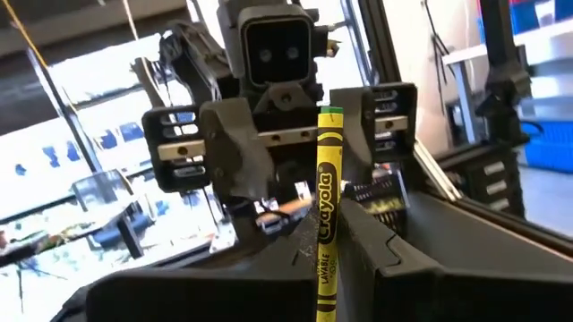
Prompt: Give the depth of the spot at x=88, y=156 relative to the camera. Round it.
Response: Roughly 298 cm from the viewpoint.

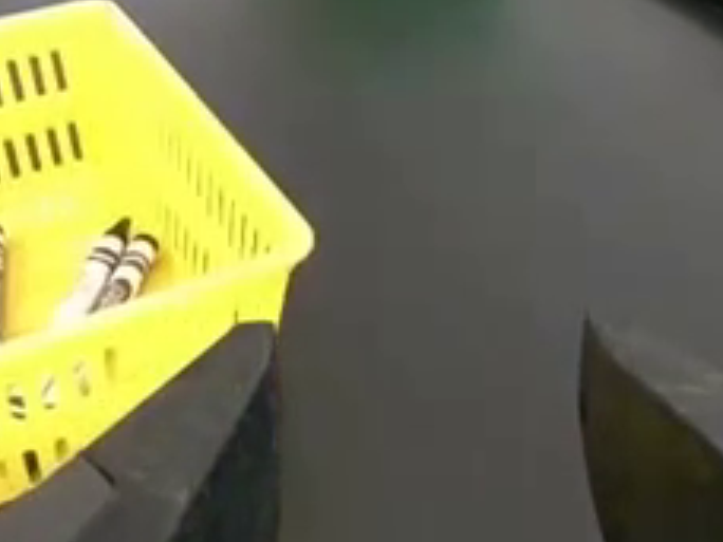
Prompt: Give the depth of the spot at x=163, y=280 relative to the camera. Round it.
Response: Roughly 30 cm from the viewpoint.

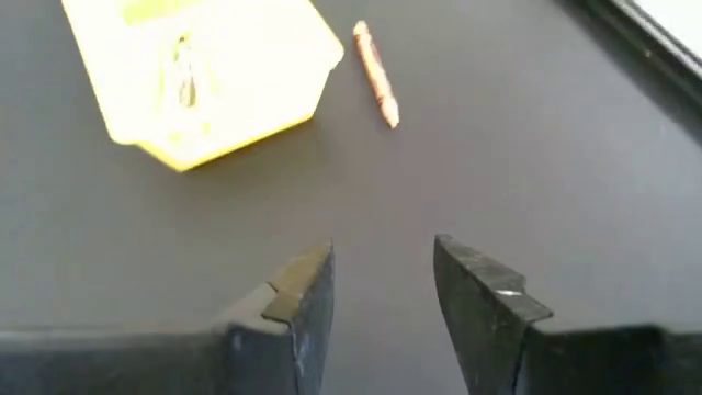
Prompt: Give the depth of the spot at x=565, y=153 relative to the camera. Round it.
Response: Roughly 24 cm from the viewpoint.

